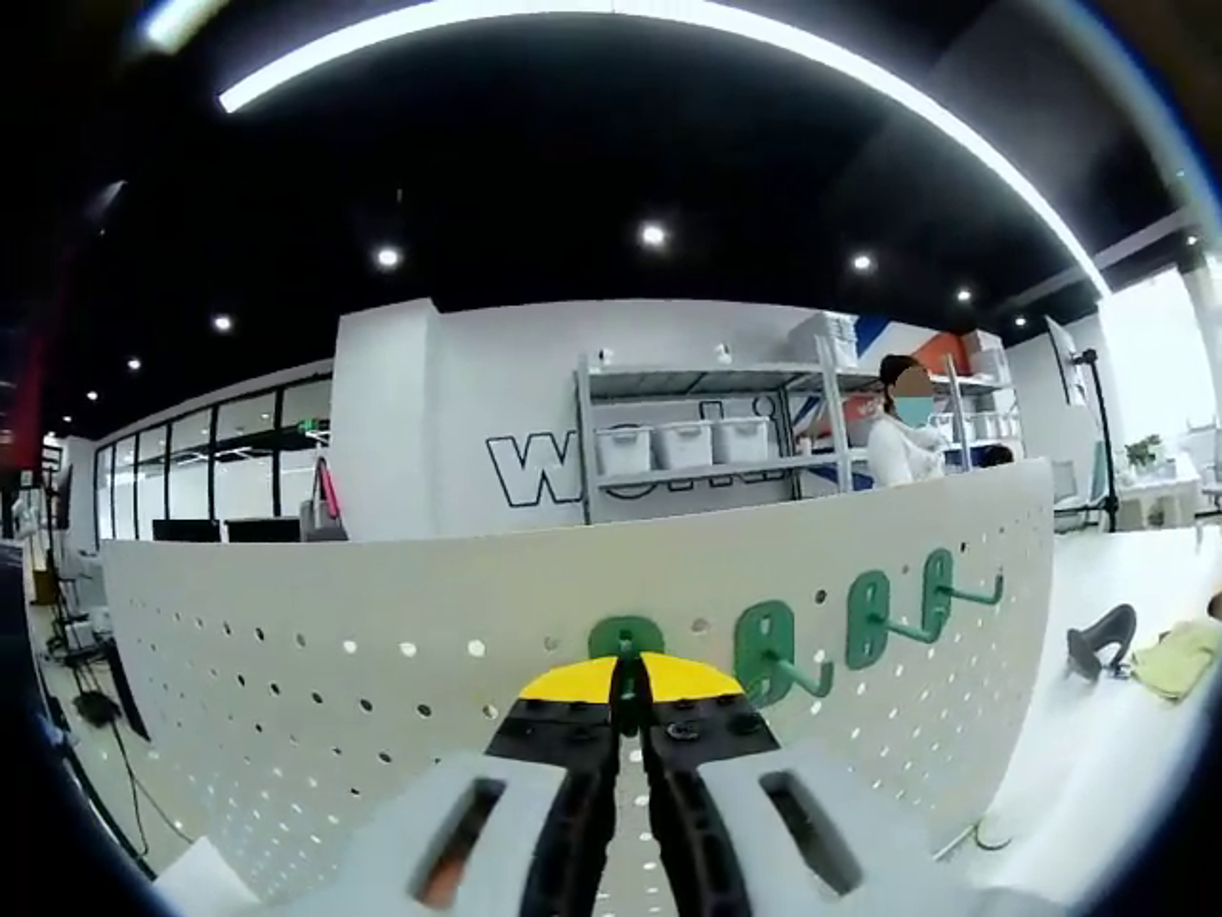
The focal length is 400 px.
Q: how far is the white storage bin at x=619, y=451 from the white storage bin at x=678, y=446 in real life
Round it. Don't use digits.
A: Thirty-one centimetres.
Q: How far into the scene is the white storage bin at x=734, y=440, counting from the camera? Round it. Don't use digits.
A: Two hundred nine centimetres.
